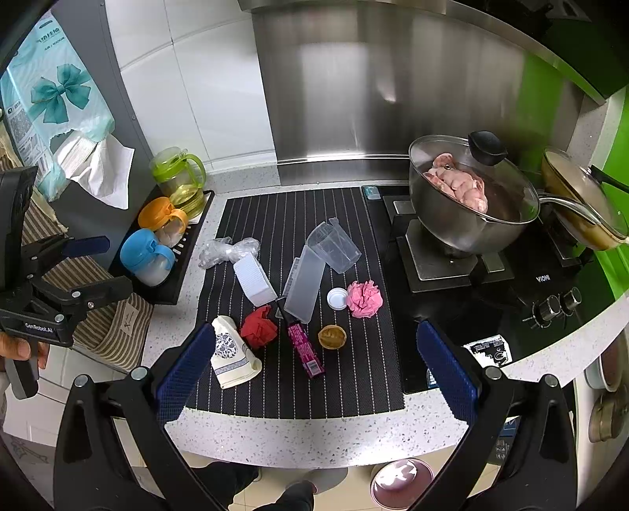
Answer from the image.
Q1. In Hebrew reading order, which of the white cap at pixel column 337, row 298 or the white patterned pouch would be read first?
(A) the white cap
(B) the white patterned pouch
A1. (A) the white cap

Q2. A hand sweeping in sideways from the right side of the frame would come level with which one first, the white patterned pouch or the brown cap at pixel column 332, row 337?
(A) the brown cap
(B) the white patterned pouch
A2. (A) the brown cap

